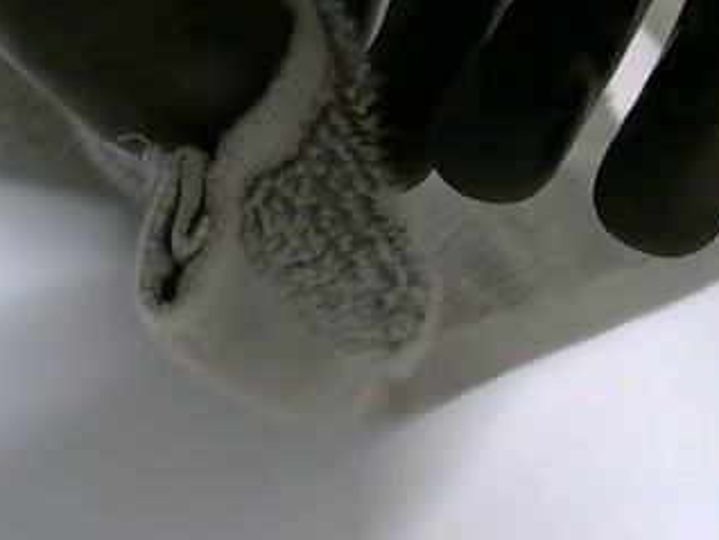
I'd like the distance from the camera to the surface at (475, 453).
0.239 metres
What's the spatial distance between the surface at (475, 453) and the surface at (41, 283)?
0.119 metres
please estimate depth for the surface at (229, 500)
0.188 metres
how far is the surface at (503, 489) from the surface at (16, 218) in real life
0.139 metres
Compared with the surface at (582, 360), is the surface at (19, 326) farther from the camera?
no
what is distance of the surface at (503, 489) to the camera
0.237 metres
